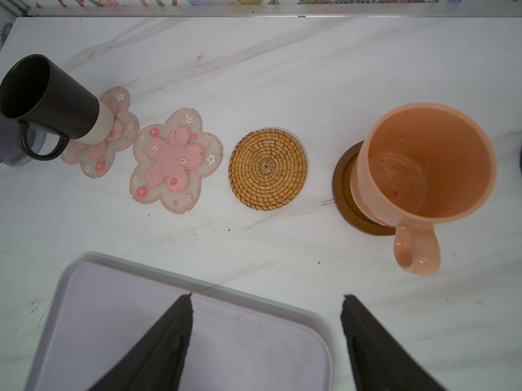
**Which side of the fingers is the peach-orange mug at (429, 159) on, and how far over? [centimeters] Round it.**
right by 16

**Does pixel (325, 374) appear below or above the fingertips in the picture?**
below

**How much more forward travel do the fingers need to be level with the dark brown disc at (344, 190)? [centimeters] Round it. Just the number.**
17

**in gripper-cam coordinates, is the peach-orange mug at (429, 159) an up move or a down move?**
up

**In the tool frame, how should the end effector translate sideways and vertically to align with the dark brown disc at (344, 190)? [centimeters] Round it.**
right by 9 / down by 3

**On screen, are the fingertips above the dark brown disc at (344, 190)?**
no

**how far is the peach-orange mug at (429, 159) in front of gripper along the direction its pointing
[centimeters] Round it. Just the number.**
15

